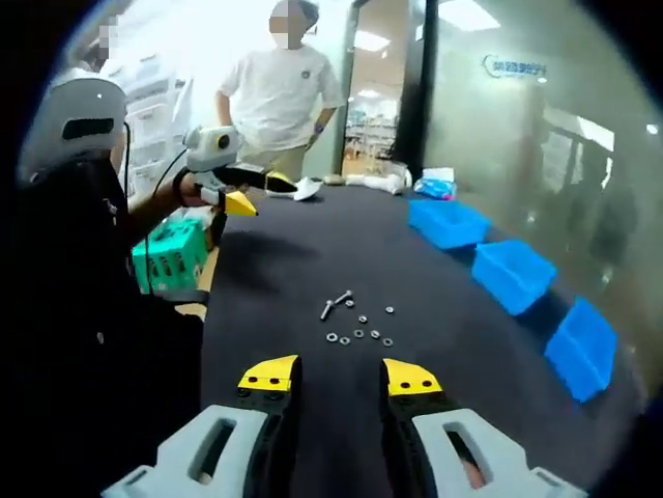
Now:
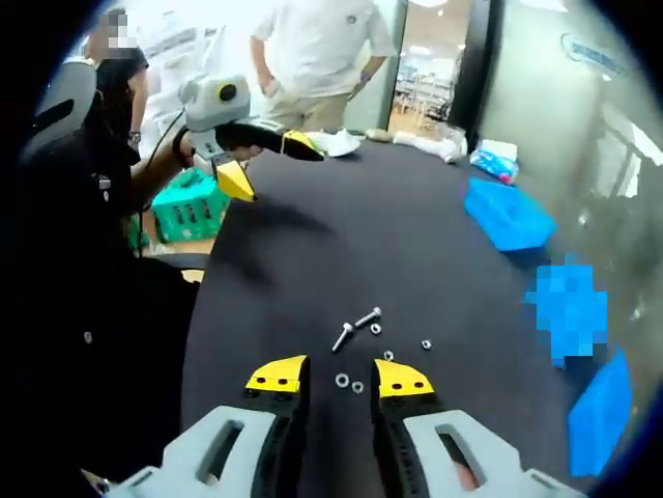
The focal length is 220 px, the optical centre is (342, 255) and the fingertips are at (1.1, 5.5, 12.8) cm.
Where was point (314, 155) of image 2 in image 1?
[292, 188]
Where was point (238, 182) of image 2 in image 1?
[244, 203]
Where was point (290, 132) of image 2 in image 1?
[271, 172]
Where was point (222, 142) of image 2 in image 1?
[222, 179]
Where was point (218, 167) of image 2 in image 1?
[226, 194]
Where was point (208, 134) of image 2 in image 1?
[207, 174]
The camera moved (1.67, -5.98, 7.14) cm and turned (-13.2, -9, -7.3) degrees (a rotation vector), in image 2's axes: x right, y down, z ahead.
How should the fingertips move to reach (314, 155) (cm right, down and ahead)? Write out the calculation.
Match in image 1: (292, 188)
Lens distortion: too large to triangulate
Depth ≈ 22.6 cm
Right of the camera ≈ -3.1 cm
Down from the camera ≈ -11.2 cm
Offset = (right, down, depth) - fingertips = (-3.1, -11.2, 22.6) - (1.1, 5.5, 12.8) = (-4.2, -16.7, 9.8) cm
Between the fingers? no
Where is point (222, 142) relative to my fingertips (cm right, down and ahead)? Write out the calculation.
Match in image 1: (222, 179)
Lens distortion: too large to triangulate
Depth ≈ 21.5 cm
Right of the camera ≈ -14.8 cm
Down from the camera ≈ -14.0 cm
Offset = (right, down, depth) - fingertips = (-14.8, -14.0, 21.5) - (1.1, 5.5, 12.8) = (-15.9, -19.5, 8.7) cm
Between the fingers? no
